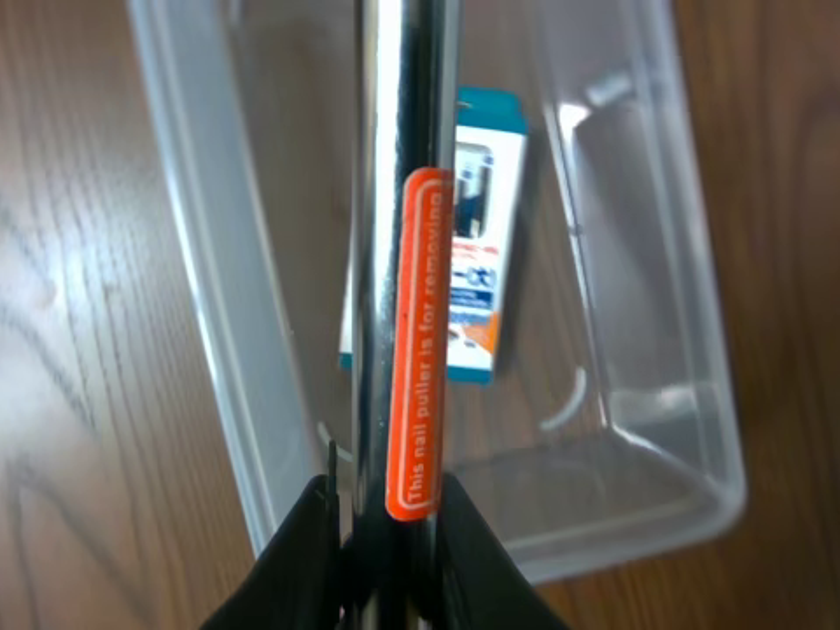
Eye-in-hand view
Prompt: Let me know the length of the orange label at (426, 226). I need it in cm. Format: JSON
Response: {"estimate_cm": 4.1}

